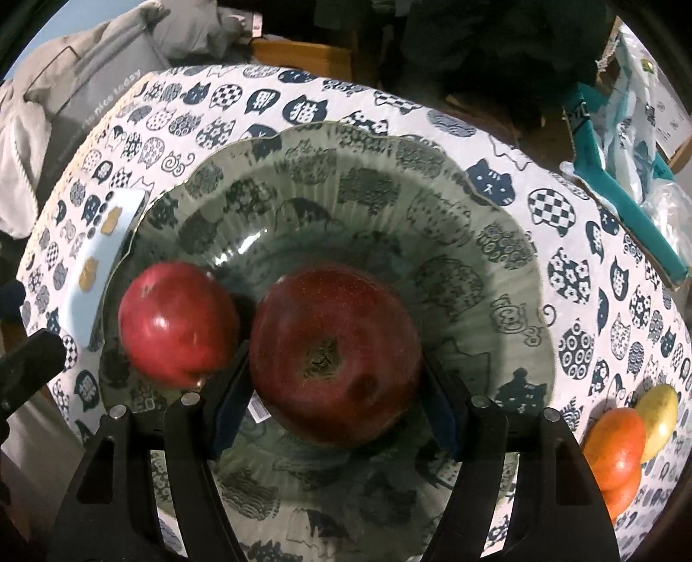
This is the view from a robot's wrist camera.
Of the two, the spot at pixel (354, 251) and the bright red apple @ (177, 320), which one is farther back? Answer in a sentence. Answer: Of the spot at pixel (354, 251) and the bright red apple @ (177, 320), the more remote from the camera is the spot at pixel (354, 251).
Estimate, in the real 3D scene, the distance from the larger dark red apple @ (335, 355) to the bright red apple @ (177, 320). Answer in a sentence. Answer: Between the larger dark red apple @ (335, 355) and the bright red apple @ (177, 320), the distance is 73 millimetres.
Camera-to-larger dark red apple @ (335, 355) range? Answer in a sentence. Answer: The camera depth at the larger dark red apple @ (335, 355) is 79 millimetres.
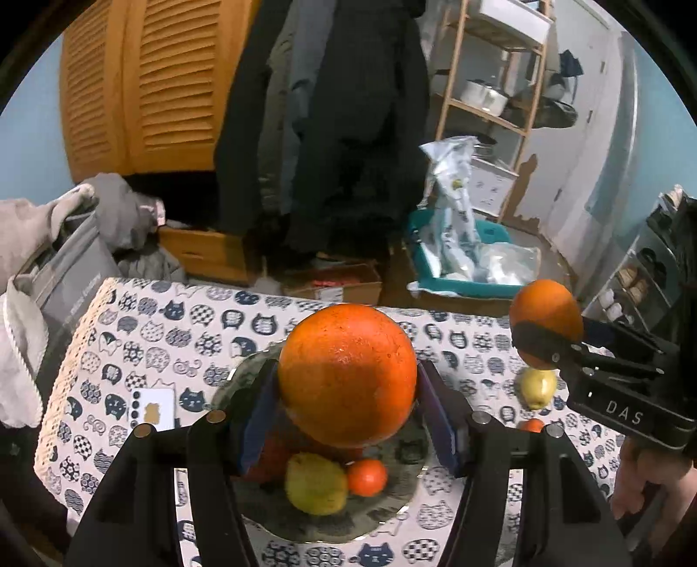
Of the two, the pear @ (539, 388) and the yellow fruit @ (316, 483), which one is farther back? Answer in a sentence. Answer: Of the pear @ (539, 388) and the yellow fruit @ (316, 483), the more remote from the camera is the pear.
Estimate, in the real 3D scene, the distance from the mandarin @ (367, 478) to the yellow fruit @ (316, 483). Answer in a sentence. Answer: Between the mandarin @ (367, 478) and the yellow fruit @ (316, 483), the distance is 56 millimetres.
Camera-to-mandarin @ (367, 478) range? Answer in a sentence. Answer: The camera depth at the mandarin @ (367, 478) is 222 millimetres.
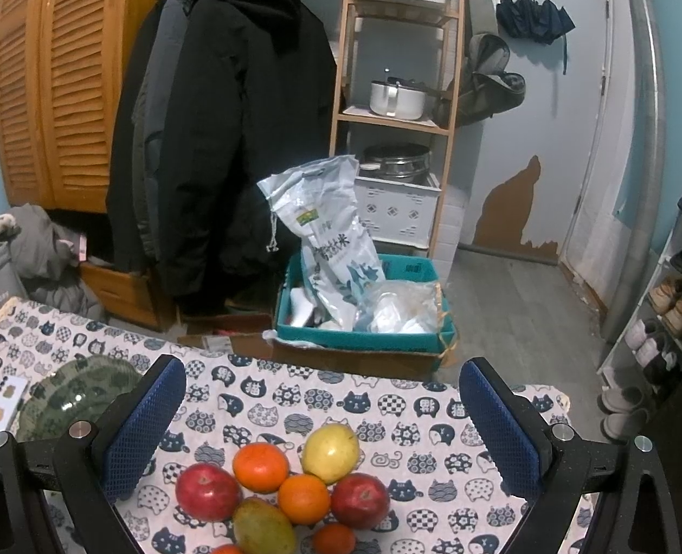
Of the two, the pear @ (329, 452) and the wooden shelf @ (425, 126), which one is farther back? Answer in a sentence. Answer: Of the pear @ (329, 452) and the wooden shelf @ (425, 126), the more remote from the camera is the wooden shelf.
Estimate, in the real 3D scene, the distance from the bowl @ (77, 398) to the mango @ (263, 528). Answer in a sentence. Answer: Between the bowl @ (77, 398) and the mango @ (263, 528), the distance is 376 millimetres.
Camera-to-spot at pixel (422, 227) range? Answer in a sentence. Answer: The camera depth at the spot at pixel (422, 227) is 823 millimetres.
